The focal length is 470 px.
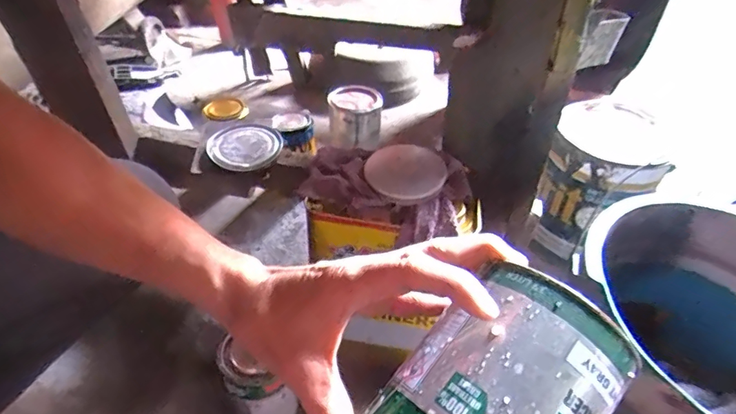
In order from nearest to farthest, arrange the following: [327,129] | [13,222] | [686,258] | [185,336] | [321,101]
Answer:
[13,222] < [686,258] < [185,336] < [327,129] < [321,101]

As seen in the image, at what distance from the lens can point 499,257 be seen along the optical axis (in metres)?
0.271

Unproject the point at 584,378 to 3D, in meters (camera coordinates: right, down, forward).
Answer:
(0.107, 0.085, 0.234)

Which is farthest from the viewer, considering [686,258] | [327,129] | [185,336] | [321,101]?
[321,101]

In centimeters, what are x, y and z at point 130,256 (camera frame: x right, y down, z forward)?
(-15.5, 3.3, 30.7)

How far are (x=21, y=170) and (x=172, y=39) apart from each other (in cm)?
100.3

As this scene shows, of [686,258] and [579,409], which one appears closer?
[579,409]

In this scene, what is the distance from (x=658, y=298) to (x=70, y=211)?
605 millimetres

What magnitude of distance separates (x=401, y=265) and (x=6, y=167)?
0.860 ft

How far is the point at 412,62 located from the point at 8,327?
842mm

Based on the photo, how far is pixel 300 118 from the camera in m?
0.762

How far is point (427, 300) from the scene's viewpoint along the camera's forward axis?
0.319 m

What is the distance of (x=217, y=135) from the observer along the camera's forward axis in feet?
2.051

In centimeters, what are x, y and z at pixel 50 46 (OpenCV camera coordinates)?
(-34.5, -17.5, 51.2)

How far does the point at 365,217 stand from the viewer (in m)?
0.445

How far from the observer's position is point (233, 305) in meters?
0.287

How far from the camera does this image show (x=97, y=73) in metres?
0.544

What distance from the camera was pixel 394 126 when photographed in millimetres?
1013

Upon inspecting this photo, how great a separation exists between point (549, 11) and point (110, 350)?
625 mm

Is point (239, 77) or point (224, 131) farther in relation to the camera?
point (239, 77)

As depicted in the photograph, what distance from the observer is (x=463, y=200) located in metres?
0.463

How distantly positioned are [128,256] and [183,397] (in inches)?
13.31

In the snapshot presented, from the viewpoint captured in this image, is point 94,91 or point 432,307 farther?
point 94,91
